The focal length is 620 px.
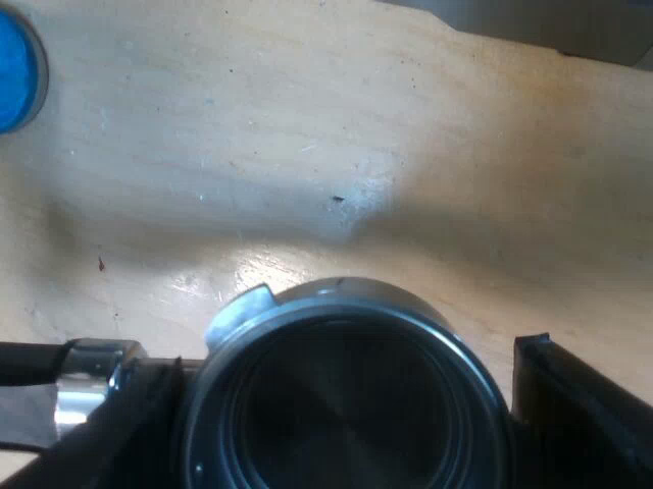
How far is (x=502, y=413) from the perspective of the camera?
0.354ft

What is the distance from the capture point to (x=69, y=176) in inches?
10.08

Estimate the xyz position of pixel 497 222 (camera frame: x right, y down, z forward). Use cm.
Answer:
(5.9, -1.2, 22.7)

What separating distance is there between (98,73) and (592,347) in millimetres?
214

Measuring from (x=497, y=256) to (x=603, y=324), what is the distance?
0.045 metres

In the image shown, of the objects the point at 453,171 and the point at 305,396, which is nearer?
the point at 305,396

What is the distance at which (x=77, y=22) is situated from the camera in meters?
0.243

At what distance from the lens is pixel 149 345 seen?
26.3cm

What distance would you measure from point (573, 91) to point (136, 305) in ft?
0.615

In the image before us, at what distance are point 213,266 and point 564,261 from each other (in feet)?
0.439

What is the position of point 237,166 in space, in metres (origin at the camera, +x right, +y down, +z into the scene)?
(-0.038, -0.035, 0.242)

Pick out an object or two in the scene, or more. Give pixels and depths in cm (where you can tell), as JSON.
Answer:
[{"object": "blue tamper", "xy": [15, 71], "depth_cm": 23.6}, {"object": "metal basket", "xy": [342, 418], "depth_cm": 12.8}, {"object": "holder", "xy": [306, 306]}]

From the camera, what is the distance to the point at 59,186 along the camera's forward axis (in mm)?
258

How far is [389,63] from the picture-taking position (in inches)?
8.81

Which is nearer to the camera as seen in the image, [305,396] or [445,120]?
[305,396]

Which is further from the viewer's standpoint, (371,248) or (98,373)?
(371,248)

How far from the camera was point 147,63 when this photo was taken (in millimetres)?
241

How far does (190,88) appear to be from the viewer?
0.240 m
